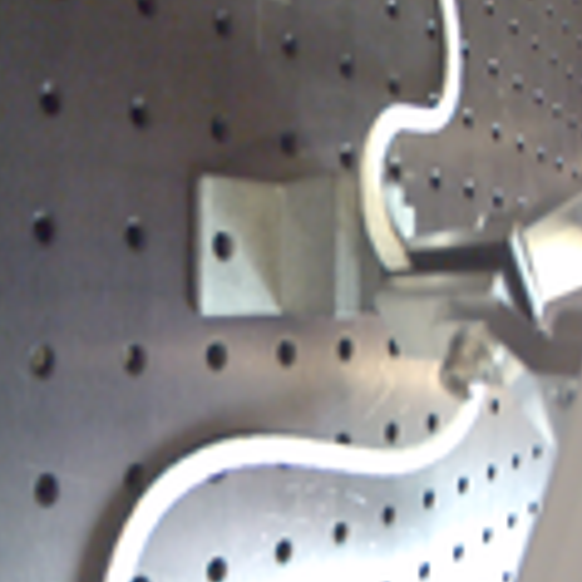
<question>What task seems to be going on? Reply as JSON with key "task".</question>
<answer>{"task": "handling or routing a white cable on a perforated metal panel"}</answer>
<question>For the surface at [283, 485] and the surface at [490, 564], whose distance to the camera is larger? Return JSON.</question>
<answer>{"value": "surface at [490, 564]"}</answer>
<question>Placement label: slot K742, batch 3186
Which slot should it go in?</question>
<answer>It should go in slot K742.</answer>
<question>Between the spot at [273, 249] and the surface at [515, 27], what's closest to the camera? Return JSON.</question>
<answer>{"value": "spot at [273, 249]"}</answer>
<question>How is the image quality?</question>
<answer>Blurry, with bright glare at lower right</answer>
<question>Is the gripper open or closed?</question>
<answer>Hard to tell from this view</answer>
